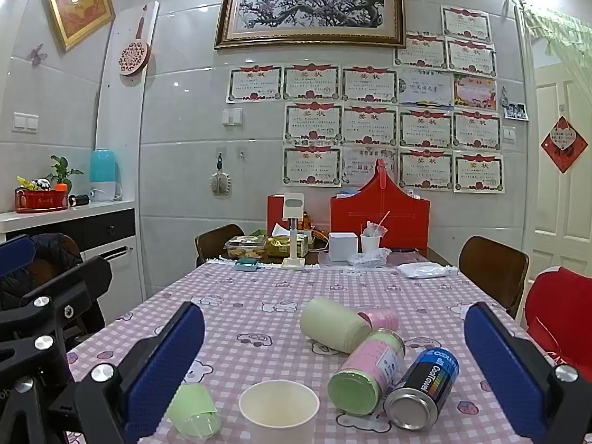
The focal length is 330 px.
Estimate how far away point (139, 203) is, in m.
1.578
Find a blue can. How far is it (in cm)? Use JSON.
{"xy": [412, 407], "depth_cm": 30.5}
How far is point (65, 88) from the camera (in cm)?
119.7
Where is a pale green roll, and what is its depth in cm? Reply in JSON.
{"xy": [327, 321], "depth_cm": 50.8}
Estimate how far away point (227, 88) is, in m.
1.503
